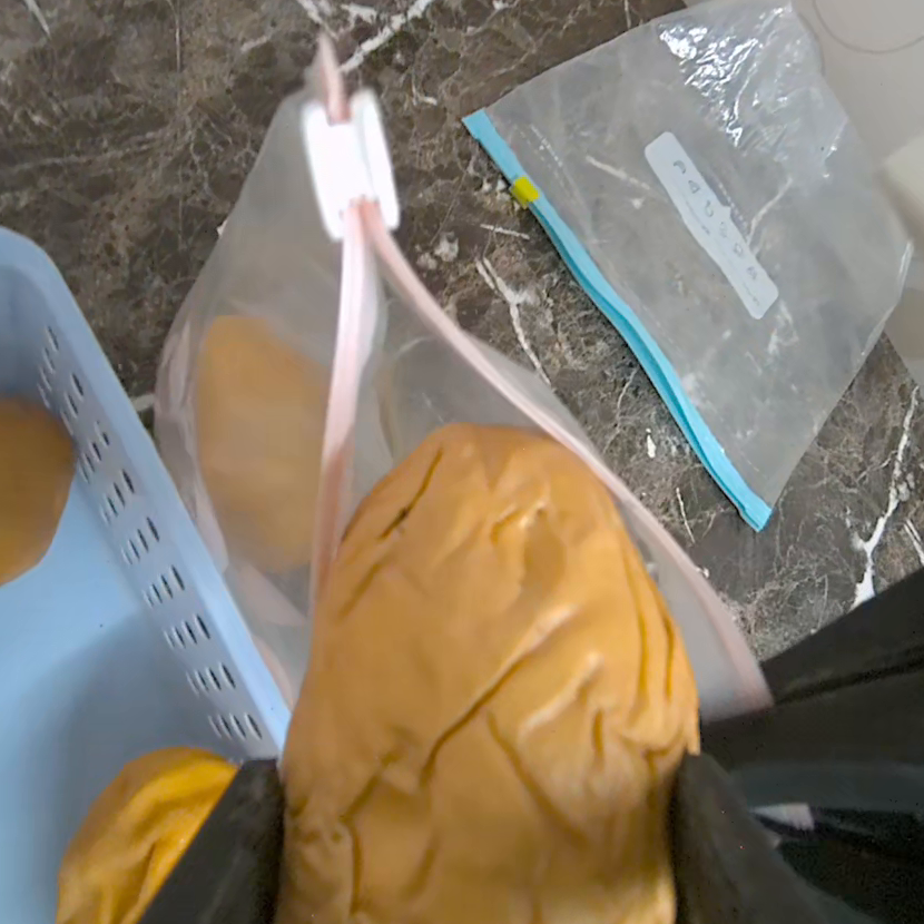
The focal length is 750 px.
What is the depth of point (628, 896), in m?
0.076
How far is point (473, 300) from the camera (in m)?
0.376
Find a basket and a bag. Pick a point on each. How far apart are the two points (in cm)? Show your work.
Basket: pixel (97, 662), depth ~ 25.0 cm
Bag: pixel (684, 161), depth ~ 48.6 cm
Offset in the image plane ~ 34.2 cm
Depth offset = 48.6 - 25.0 = 23.6 cm
Total distance = sqrt(offset in the image plane**2 + depth offset**2) = sqrt(34.2**2 + 23.6**2) = 41.6 cm
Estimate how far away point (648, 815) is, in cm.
8.0
